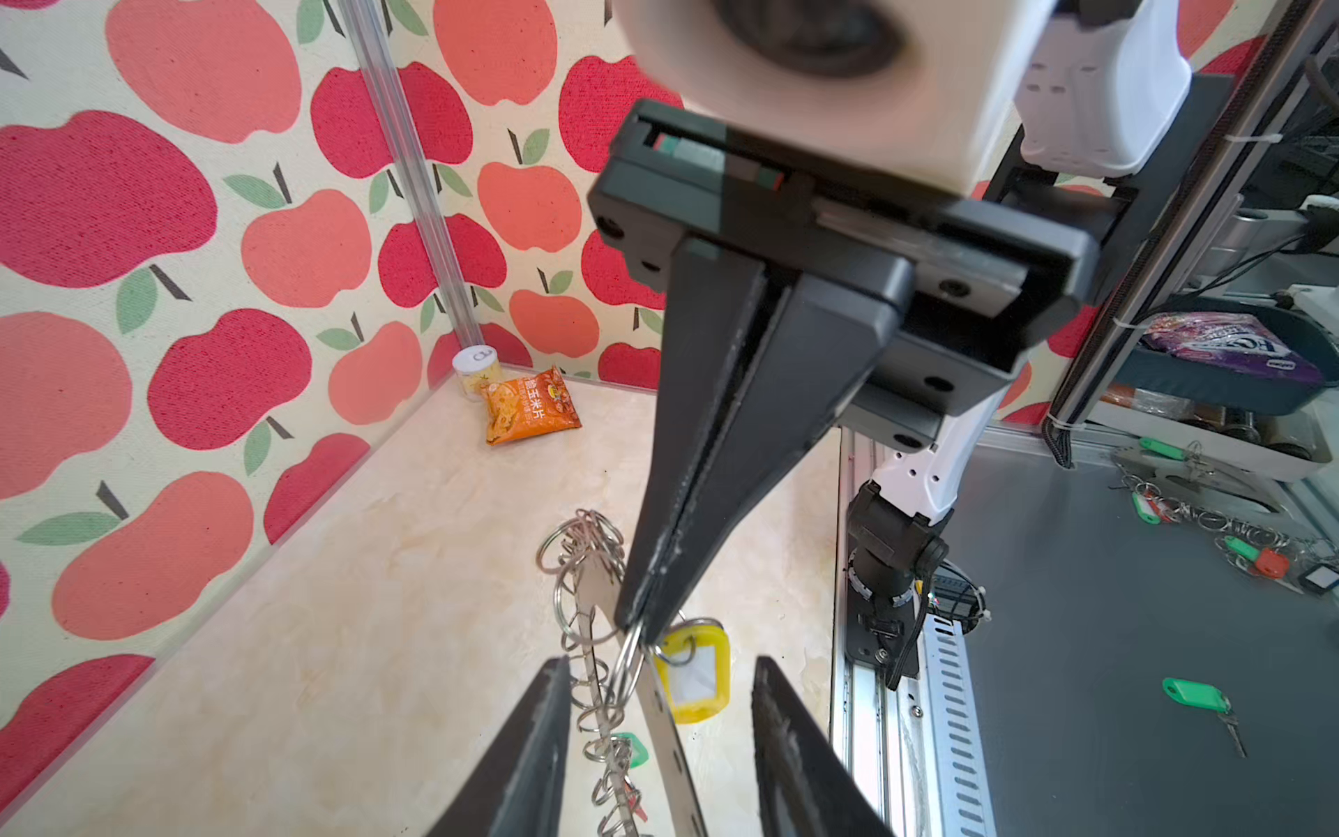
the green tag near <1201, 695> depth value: 0.443 metres
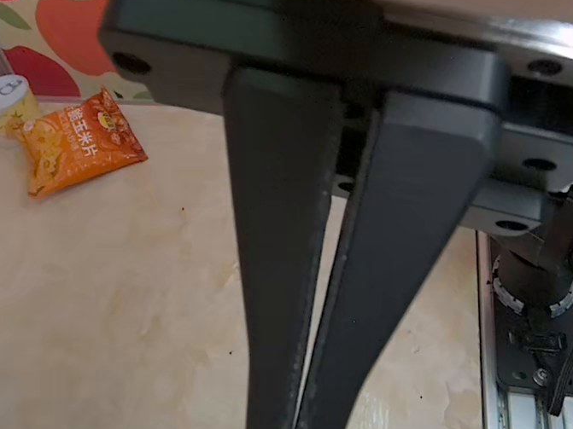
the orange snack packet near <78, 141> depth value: 0.728 metres
